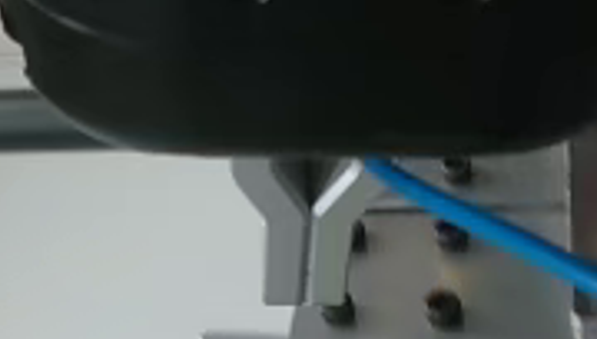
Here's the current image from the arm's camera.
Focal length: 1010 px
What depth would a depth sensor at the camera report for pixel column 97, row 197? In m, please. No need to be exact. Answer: 1.5 metres
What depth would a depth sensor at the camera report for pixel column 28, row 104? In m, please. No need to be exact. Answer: 0.5 metres
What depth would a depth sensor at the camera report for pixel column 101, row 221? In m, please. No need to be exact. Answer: 1.5 metres
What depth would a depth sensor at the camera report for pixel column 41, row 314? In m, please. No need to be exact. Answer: 1.3 metres
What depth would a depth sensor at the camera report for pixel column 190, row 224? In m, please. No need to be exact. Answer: 1.4 metres
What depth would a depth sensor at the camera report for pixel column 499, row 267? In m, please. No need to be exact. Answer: 0.3 metres
